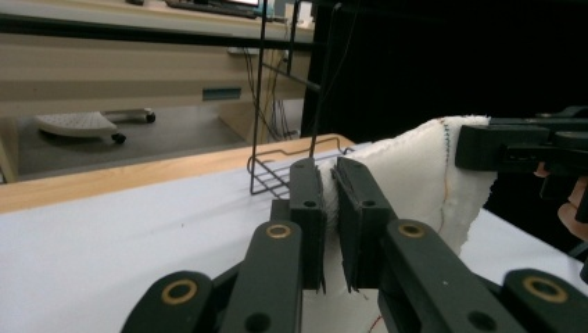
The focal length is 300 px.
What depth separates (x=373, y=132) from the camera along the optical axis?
5.193 feet

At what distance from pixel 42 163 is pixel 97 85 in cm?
53.1

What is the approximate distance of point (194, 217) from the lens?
37.4cm

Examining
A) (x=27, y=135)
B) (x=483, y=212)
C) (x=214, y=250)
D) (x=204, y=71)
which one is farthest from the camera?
(x=27, y=135)

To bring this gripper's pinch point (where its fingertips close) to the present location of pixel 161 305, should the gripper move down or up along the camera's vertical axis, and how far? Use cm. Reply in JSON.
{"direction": "down", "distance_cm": 1.7}

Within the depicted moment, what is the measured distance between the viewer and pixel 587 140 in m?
0.139

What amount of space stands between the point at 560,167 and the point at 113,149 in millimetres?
1829

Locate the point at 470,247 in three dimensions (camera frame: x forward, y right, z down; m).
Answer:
(0.415, 0.248, 0.113)

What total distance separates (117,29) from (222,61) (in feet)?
2.047

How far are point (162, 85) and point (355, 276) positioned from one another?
147.2cm

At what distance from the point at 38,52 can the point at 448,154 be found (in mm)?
1395

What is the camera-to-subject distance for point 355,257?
0.250 ft

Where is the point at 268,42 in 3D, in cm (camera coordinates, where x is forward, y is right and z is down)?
(118.7, -9.7, -49.0)

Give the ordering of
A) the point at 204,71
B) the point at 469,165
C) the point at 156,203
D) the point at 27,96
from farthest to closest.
the point at 204,71, the point at 27,96, the point at 156,203, the point at 469,165

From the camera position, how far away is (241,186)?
450 millimetres

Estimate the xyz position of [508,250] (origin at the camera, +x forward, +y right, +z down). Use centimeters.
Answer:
(42.3, 30.6, 12.0)

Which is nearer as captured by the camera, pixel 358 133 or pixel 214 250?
pixel 214 250

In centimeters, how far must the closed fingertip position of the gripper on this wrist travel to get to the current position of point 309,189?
2.8

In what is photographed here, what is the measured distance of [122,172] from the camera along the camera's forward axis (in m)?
0.458

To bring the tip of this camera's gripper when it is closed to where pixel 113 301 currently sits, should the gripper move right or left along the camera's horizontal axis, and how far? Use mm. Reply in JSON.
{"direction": "left", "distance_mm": 169}

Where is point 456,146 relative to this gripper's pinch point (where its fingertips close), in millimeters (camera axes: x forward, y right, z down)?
(43, 75, -17)

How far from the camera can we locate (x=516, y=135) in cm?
14.4

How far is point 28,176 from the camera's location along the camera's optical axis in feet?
4.288

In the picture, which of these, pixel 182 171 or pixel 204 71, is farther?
pixel 204 71

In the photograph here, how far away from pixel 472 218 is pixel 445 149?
0.049 meters

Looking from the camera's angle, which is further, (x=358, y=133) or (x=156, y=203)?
(x=358, y=133)

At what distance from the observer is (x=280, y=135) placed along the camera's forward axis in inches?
79.03
